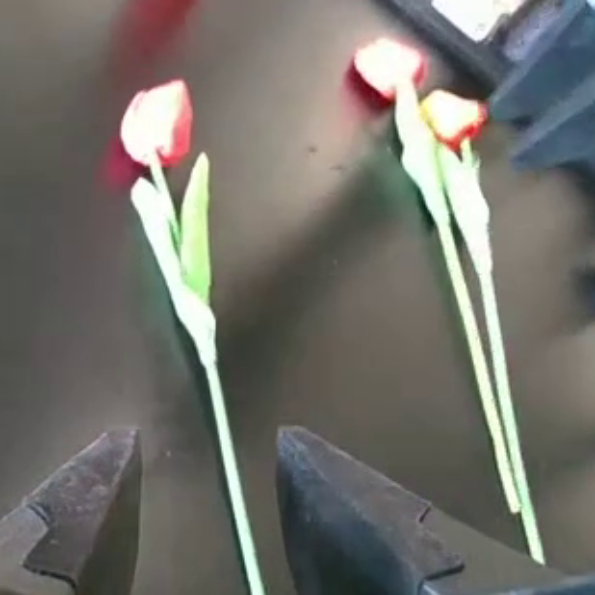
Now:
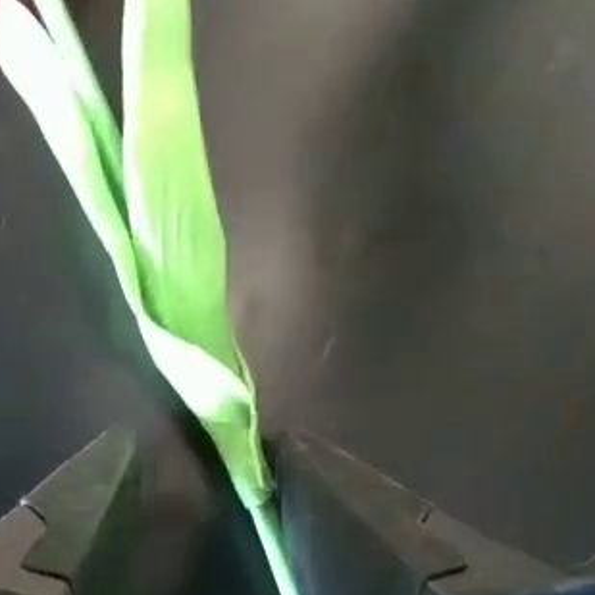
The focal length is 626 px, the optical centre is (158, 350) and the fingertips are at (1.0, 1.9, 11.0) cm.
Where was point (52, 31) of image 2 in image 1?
[159, 189]
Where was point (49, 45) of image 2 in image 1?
[157, 194]
